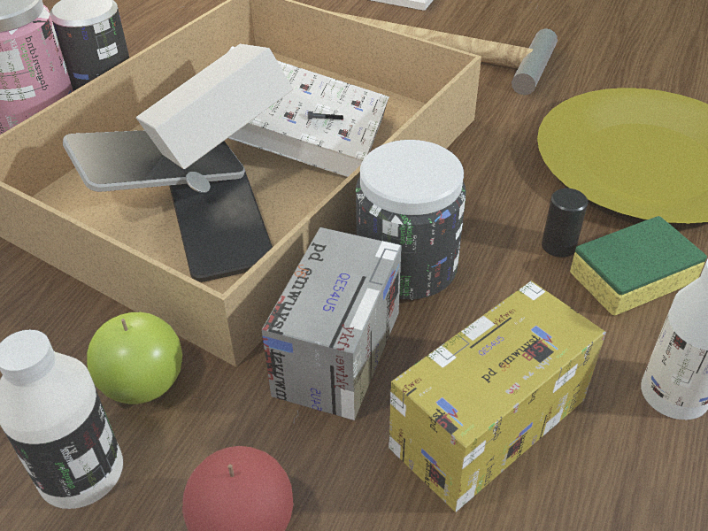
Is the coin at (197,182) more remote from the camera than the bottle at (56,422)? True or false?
true
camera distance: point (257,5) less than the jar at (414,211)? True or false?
false
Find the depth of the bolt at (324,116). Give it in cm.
75.8 centimeters from the camera.
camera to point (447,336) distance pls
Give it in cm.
Around 61.5 centimeters.
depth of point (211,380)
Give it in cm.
I'd estimate 58.8 centimeters.
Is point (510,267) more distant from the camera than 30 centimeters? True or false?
true
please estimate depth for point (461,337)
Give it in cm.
Maybe 51.3 centimeters.
